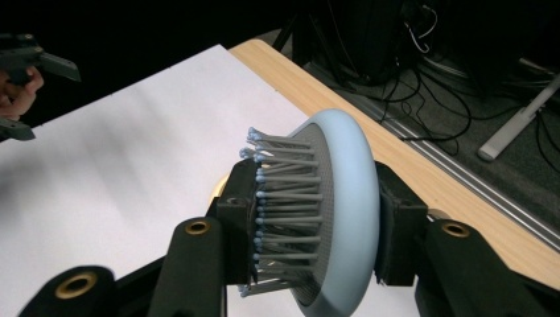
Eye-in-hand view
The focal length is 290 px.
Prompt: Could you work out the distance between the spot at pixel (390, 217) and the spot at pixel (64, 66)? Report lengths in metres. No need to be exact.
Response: About 0.42 m

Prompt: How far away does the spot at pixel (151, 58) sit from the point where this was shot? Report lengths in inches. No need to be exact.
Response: About 44 in

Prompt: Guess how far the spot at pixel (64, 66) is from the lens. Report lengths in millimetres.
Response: About 350 mm

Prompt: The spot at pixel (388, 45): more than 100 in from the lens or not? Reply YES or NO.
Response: NO

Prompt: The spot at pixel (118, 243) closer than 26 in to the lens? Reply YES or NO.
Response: YES

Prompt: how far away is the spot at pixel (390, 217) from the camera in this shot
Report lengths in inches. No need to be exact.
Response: About 3 in

